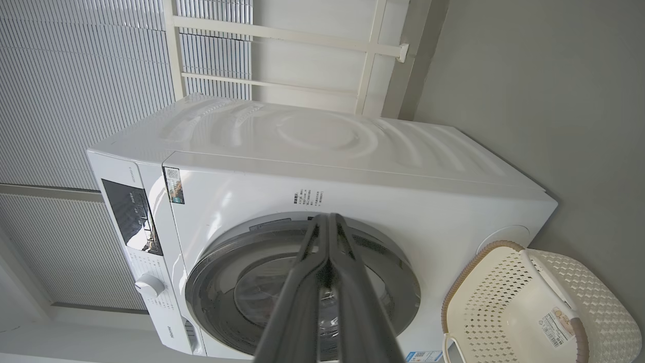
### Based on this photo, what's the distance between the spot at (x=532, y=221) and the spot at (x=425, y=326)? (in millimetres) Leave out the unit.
356

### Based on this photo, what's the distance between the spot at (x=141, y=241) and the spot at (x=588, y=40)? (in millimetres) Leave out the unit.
895

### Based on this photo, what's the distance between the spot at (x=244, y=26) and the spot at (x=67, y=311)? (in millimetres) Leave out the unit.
2526

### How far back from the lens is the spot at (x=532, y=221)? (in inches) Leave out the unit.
18.3

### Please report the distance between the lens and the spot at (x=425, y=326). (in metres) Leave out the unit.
0.623

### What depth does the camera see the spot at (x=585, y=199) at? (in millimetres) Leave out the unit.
419

